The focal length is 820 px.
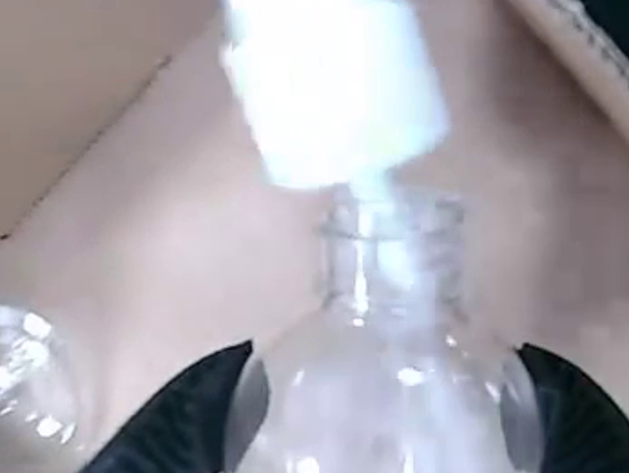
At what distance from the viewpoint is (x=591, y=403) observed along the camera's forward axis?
0.364ft

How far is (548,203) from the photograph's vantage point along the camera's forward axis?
0.129 meters

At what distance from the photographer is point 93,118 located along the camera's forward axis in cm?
15.0

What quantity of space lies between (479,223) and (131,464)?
6.5 centimetres

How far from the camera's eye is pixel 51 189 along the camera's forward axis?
6.29 inches

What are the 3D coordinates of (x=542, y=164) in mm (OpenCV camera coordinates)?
(36, -12, 128)

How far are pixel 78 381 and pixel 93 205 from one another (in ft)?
0.120

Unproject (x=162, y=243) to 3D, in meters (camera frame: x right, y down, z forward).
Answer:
(-0.028, 0.001, 0.155)

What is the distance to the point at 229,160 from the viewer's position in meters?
0.146

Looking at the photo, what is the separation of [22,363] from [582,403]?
0.372 feet

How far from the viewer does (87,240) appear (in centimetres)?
16.0

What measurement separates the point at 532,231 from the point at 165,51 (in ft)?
0.228

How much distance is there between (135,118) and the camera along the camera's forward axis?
5.92 inches

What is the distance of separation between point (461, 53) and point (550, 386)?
2.09 inches

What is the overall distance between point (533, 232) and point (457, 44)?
3.2cm

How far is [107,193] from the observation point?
15.5 cm

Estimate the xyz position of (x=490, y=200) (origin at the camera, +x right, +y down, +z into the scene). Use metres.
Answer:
(0.029, -0.006, 0.132)

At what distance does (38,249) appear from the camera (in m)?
0.164

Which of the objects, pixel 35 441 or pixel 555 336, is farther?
pixel 35 441
